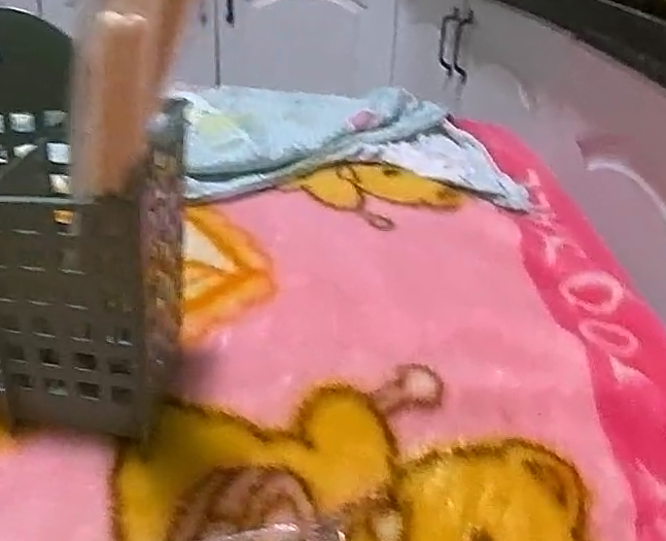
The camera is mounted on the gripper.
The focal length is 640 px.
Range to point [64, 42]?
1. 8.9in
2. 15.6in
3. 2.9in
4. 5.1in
1. 8.9in
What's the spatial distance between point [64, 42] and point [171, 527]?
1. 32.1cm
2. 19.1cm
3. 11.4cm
2. 19.1cm
